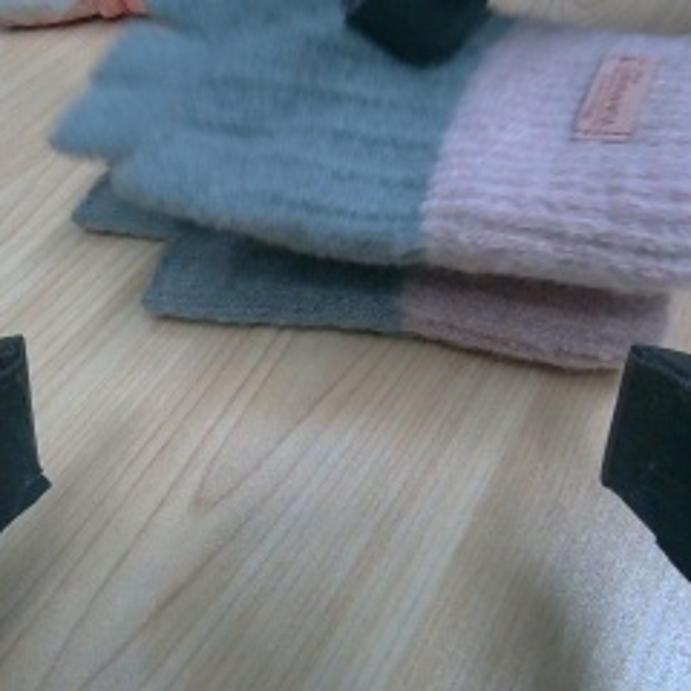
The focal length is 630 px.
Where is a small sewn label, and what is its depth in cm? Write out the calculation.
Pixel: (606, 122)
Endpoints: (591, 88), (640, 106)
Size in the image = √((640 − 591)² + (106 − 88)²) = 52 px
Physical size ≈ 1.0 cm
Distance = focal length × physical size ÷ size in the image = 630 × 1.0 ÷ 52 = 12.1 cm
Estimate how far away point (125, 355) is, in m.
0.157
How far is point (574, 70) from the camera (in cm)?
13.5
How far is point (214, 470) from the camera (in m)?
0.133
